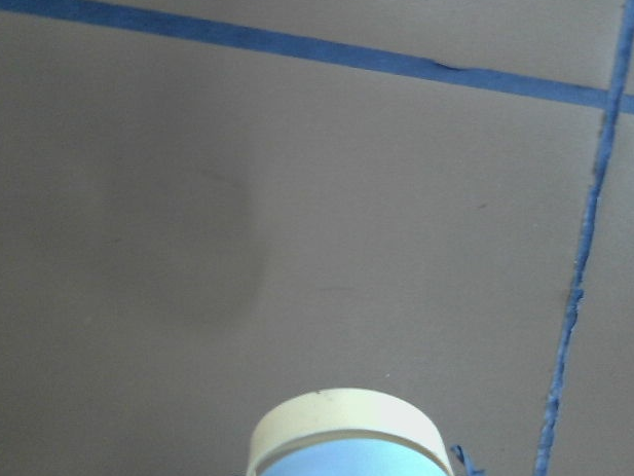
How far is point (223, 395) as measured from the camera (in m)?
0.24

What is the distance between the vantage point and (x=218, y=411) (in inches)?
9.69

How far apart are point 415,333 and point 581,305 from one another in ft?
0.34

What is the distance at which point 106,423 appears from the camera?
236mm

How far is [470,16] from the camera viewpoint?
0.24m

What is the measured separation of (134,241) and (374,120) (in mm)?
131

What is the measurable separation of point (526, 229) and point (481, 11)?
117mm

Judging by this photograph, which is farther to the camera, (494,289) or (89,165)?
(494,289)

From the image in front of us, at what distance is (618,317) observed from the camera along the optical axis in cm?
28.4

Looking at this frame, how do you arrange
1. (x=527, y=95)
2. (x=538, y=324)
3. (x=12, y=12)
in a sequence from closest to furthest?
(x=12, y=12) < (x=527, y=95) < (x=538, y=324)

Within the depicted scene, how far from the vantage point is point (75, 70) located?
21.2cm

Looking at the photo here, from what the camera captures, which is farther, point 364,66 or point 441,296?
point 441,296

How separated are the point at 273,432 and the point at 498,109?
203 millimetres

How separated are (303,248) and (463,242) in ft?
0.29

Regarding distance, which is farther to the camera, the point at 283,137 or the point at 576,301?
the point at 576,301

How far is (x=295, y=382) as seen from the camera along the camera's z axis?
252mm

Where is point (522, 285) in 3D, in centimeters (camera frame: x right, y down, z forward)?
(11.6, 2.7, 26.9)

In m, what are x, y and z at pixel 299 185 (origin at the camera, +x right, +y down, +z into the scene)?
(-0.009, -0.026, 0.238)

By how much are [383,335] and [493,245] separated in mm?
78

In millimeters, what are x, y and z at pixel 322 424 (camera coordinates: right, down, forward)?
(1, 48, 123)

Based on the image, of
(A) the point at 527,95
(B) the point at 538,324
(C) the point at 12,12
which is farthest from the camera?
(B) the point at 538,324

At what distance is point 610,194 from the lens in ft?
0.89

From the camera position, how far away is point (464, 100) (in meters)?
0.25
